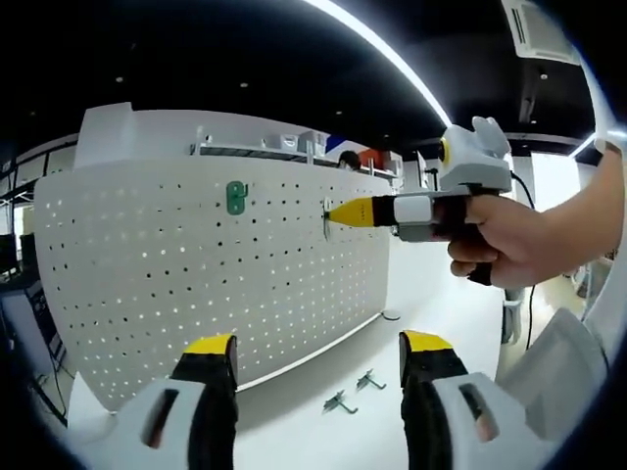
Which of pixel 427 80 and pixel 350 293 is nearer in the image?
pixel 350 293

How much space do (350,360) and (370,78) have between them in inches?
122.87

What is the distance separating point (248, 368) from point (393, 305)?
0.464m

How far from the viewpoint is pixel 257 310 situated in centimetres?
29.3

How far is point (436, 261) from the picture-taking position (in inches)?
40.37

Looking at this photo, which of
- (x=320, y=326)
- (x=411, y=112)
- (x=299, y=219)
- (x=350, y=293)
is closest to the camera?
(x=299, y=219)

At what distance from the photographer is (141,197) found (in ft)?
0.571

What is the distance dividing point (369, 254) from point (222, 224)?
0.336 meters

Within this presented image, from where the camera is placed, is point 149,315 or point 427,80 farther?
point 427,80

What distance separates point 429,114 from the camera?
300.4cm

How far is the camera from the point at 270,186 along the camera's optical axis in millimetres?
292

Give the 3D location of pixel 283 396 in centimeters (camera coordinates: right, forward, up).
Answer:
(-5.5, 27.1, -26.2)

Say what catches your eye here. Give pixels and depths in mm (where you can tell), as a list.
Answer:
- white pegboard [196, 284]: 231 mm
- held hook [326, 217]
- white tabletop [313, 431]

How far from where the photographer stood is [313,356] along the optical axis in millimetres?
380

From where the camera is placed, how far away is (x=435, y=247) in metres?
1.414

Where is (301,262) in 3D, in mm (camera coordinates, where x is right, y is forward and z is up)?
(-25, 342, -39)

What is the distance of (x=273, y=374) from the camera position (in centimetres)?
31.9

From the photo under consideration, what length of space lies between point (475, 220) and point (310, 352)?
0.374 metres
